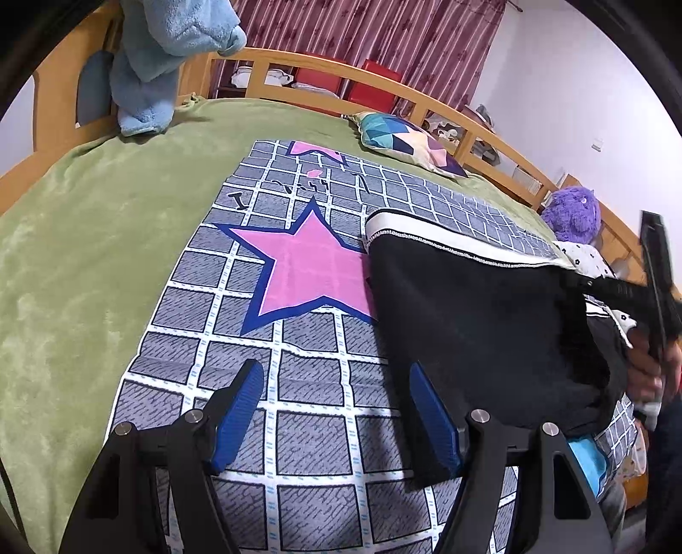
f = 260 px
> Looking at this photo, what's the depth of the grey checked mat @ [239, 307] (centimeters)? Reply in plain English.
Looking through the camera, the grey checked mat @ [239, 307] is about 16.3 cm away.
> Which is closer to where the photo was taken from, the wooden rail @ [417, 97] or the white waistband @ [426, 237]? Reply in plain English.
Comparing the wooden rail @ [417, 97] and the white waistband @ [426, 237], the smaller distance from the camera belongs to the white waistband.
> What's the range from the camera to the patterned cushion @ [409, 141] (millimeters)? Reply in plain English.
The patterned cushion @ [409, 141] sits 648 mm from the camera.
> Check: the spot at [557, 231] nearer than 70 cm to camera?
Nope
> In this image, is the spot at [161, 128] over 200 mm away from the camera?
Yep
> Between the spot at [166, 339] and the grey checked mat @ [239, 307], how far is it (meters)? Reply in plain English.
As the crow flies, the grey checked mat @ [239, 307] to the spot at [166, 339] is 0.053 m.
